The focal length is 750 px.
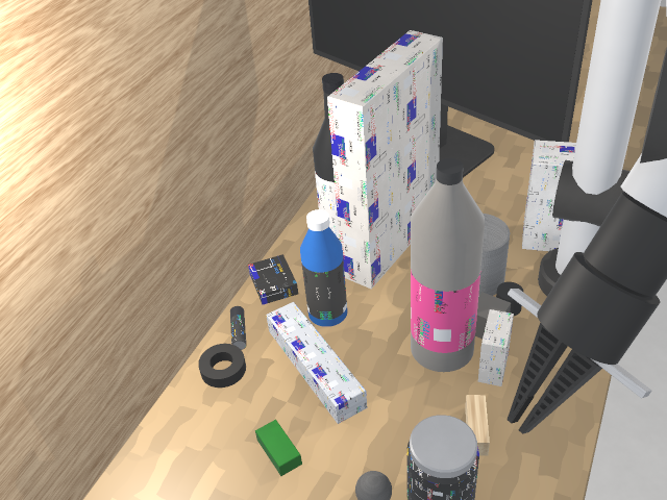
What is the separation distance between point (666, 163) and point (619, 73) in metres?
0.414

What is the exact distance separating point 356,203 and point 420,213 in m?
0.183

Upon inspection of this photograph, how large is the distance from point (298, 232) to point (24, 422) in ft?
1.715

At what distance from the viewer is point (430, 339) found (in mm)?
978

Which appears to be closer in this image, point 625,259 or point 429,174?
point 625,259

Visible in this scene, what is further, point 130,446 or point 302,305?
point 302,305

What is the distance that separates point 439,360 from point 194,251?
66.8 centimetres

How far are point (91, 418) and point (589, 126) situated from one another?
3.111 feet

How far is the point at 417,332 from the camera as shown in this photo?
3.255 ft

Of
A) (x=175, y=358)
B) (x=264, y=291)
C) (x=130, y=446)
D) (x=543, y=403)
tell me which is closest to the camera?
(x=543, y=403)

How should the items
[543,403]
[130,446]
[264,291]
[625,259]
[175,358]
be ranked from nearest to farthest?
[625,259]
[543,403]
[130,446]
[264,291]
[175,358]

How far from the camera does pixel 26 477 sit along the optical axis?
1.185m

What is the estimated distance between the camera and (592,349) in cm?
51.2

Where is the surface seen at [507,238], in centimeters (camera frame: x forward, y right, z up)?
(106.9, 24.9, 1.7)

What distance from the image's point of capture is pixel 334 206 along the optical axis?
113.6cm

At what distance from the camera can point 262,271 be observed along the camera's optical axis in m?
1.156

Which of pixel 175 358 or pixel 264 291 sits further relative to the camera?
pixel 175 358

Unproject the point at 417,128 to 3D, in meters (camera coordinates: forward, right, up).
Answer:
(1.087, 0.122, 0.177)

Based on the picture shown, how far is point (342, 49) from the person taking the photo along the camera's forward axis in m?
1.421

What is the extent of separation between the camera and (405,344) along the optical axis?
3.467 ft

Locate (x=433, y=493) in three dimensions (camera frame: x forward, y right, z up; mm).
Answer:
(801, 107, -262)

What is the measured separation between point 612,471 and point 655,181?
140.3cm

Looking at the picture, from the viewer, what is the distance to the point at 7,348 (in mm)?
1083
